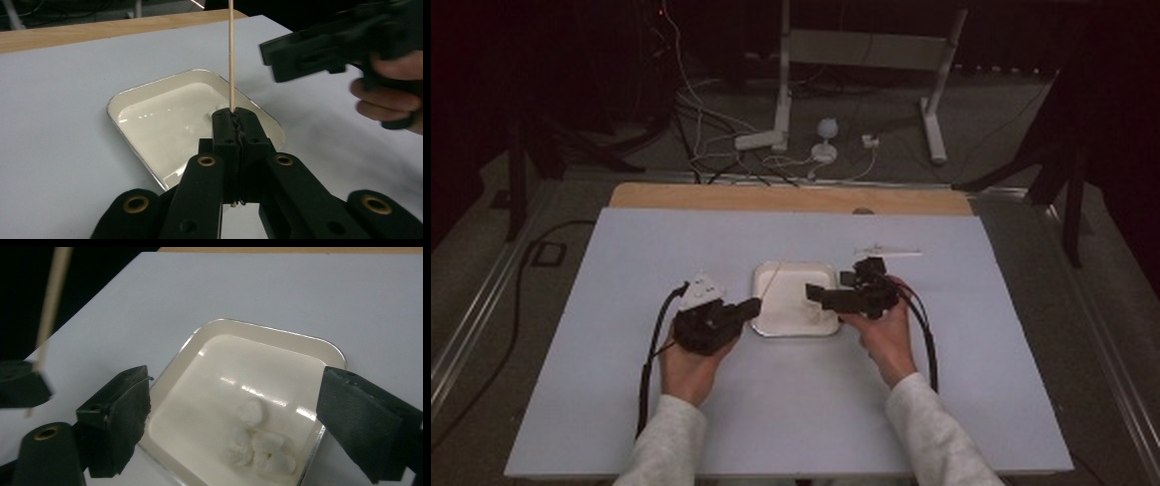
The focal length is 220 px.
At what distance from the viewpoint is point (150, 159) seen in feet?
0.66

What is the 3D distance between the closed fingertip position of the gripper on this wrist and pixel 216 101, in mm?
167

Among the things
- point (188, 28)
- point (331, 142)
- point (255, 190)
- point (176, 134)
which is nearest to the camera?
point (255, 190)

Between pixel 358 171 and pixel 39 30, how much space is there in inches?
19.36

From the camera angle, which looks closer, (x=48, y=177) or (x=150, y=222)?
(x=150, y=222)

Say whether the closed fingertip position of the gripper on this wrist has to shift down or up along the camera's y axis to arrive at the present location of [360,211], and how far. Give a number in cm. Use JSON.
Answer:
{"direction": "down", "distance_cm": 1.6}

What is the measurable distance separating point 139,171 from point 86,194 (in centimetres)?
4.4

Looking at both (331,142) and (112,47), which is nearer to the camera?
(331,142)

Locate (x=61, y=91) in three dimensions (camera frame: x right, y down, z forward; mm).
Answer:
(-164, -31, 236)

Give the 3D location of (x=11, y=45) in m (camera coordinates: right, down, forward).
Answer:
(-0.276, -0.103, 0.298)

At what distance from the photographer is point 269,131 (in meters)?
0.25

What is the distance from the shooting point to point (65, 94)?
234mm

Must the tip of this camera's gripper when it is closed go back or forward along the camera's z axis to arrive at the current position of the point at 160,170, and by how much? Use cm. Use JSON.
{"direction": "forward", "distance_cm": 8.2}

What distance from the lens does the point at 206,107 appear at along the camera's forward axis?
0.871 ft

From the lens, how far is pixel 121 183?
0.594 ft

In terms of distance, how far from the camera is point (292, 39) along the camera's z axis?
0.677 ft

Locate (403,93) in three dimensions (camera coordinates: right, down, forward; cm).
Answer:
(16.4, -2.2, 18.2)

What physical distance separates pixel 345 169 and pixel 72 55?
0.37 metres

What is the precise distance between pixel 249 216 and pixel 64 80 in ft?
0.82

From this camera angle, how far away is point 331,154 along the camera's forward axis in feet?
0.85

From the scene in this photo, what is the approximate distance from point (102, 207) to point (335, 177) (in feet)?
0.76

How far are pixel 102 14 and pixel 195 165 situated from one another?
6.388 feet

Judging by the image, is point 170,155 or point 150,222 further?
point 170,155

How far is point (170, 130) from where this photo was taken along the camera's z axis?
22.9 centimetres

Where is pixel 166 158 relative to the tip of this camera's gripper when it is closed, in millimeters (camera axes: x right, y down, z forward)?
(-53, 30, 92)

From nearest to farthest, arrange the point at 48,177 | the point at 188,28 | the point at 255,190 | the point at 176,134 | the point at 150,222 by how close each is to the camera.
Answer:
1. the point at 150,222
2. the point at 255,190
3. the point at 48,177
4. the point at 176,134
5. the point at 188,28

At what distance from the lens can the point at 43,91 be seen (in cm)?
23.1
